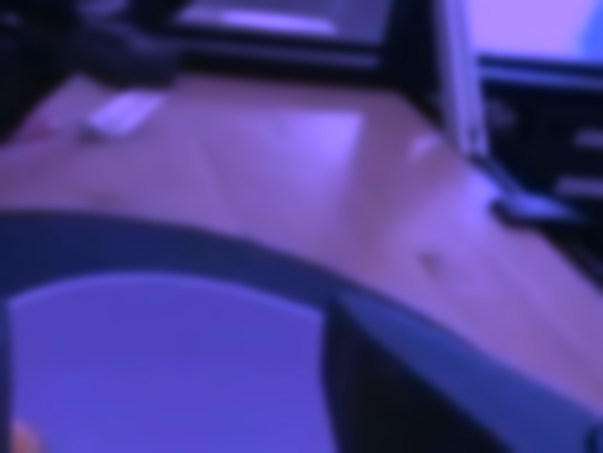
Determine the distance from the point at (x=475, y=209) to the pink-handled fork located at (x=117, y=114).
0.225 meters.
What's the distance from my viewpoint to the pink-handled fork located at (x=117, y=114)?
0.629 meters.
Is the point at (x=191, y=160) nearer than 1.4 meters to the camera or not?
Yes.
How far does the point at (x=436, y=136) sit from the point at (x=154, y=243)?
0.288 meters.
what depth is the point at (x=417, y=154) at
0.681 meters.
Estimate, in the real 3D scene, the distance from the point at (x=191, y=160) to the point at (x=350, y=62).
0.226 meters.
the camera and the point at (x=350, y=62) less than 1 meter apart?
Yes.
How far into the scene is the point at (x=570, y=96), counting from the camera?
0.837 meters.
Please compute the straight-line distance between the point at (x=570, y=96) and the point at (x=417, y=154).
0.212 meters.
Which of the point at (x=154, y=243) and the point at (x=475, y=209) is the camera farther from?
The point at (x=475, y=209).
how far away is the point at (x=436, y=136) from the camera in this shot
0.719 meters.
